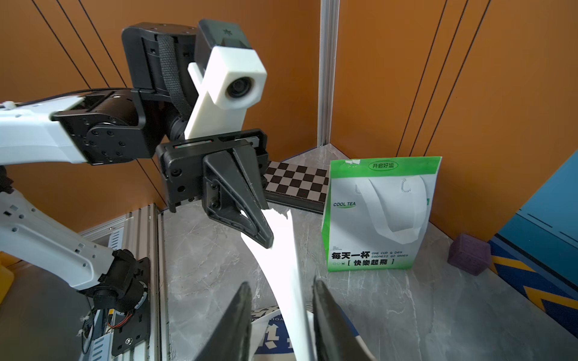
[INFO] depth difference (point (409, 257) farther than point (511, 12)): 129 mm.
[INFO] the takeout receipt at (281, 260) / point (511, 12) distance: 518 mm.
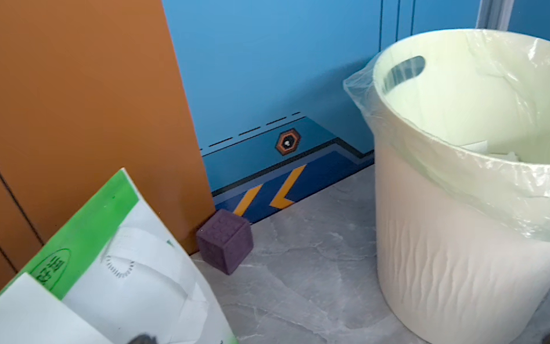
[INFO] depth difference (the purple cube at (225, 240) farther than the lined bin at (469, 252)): 236 mm.
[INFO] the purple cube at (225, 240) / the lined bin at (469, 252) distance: 342 mm.
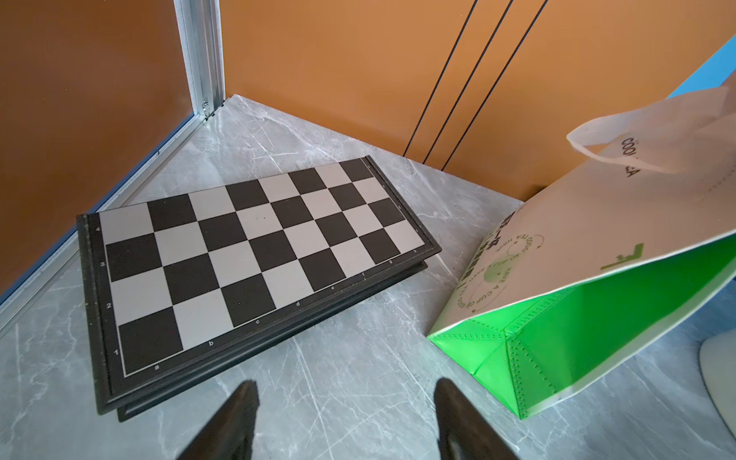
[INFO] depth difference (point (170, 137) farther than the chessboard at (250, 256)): 148 mm.
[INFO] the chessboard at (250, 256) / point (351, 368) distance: 135 mm.
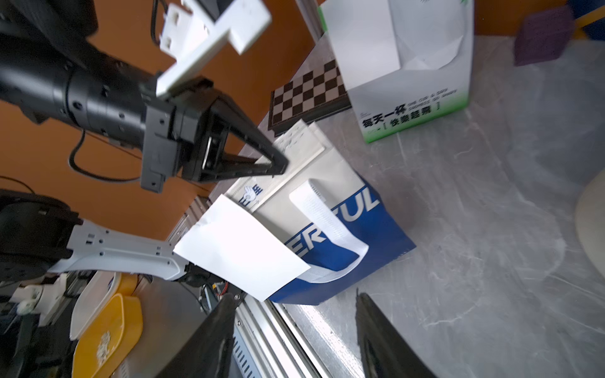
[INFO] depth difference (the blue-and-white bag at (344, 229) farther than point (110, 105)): 94 mm.
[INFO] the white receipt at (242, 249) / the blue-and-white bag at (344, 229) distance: 119 mm.
